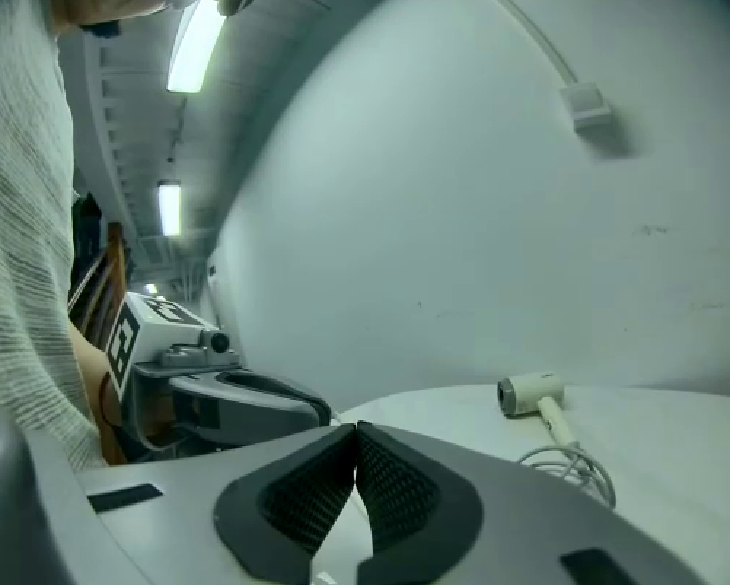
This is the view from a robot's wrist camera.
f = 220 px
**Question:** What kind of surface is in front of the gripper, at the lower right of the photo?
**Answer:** A white tabletop with a curved edge

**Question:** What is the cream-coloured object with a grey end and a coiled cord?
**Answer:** A hair dryer

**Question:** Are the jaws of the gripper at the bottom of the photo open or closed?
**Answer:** The gripper is closed, with its fingertips touching.

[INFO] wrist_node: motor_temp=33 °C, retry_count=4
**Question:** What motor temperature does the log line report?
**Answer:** 33 °C

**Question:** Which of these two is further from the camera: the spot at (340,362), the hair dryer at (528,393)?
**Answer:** The spot at (340,362)

